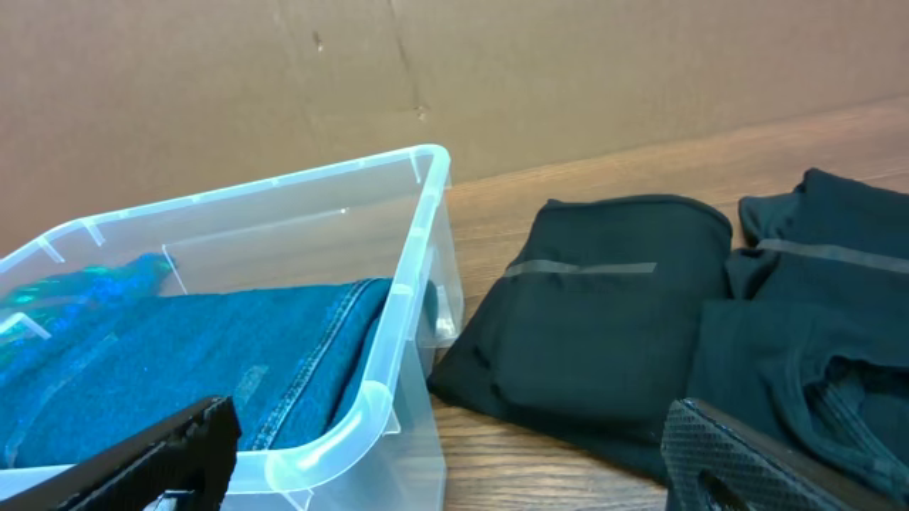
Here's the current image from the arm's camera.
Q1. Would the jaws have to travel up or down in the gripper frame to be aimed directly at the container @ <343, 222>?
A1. down

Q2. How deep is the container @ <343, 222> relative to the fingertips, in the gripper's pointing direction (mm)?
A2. 302 mm

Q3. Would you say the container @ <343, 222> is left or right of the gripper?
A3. left

